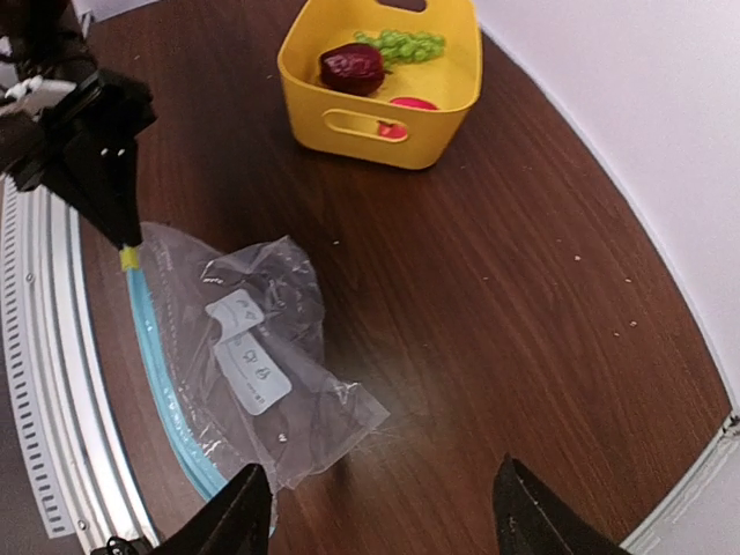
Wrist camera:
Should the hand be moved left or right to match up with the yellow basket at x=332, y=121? Left
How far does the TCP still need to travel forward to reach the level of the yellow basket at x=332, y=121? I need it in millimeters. About 346 mm
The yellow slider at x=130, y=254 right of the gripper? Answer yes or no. No
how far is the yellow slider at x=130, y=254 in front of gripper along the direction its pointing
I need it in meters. About 0.137 m
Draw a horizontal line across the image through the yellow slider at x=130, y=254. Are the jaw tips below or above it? Below
